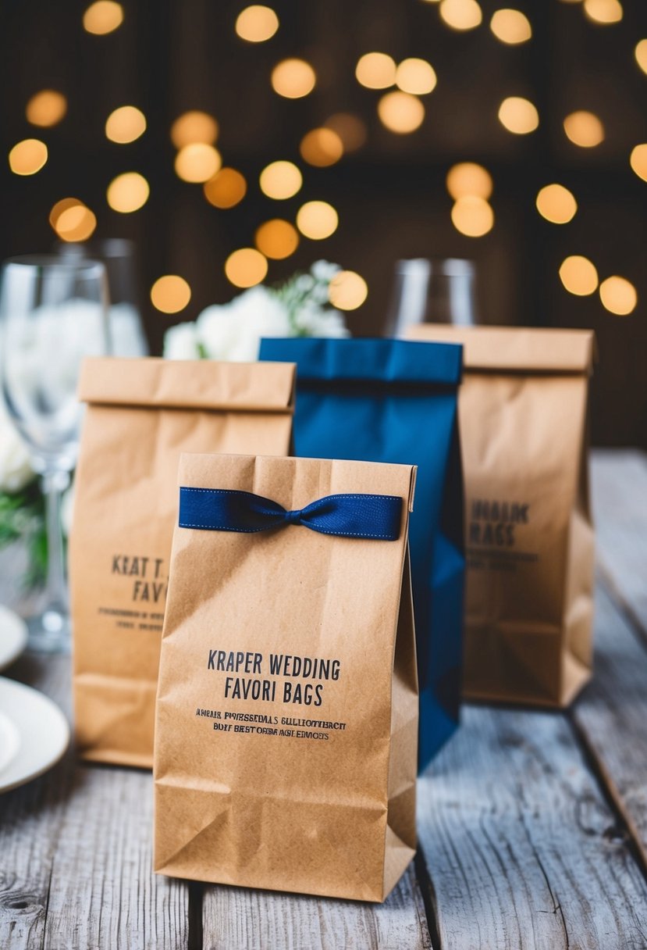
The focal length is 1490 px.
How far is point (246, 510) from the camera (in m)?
0.61
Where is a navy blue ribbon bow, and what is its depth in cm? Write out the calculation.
Pixel: (276, 516)
Opposite edges: (179, 508), (399, 518)
Size in pixels = √((399 − 179)² + (518 − 508)²) = 220 px
Real size ≈ 9.1 cm
Depth = focal length × real size / size in pixels = 1490 × 9.1 / 220 = 61.6 cm
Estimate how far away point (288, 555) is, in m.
0.61
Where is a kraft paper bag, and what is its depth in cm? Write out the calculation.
Pixel: (287, 678)
Opposite edges: (284, 887), (291, 458)
Size in pixels = √((291 − 284)² + (887 − 458)²) = 429 px
Real size ≈ 17.5 cm
Depth = focal length × real size / size in pixels = 1490 × 17.5 / 429 = 60.8 cm
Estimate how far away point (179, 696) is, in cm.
61.1
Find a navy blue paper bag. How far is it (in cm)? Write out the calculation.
Pixel: (408, 433)
Opposite edges: (359, 342), (457, 722)
Size in pixels = √((457 − 359)² + (722 − 342)²) = 392 px
Real size ≈ 18.9 cm
Depth = focal length × real size / size in pixels = 1490 × 18.9 / 392 = 71.8 cm
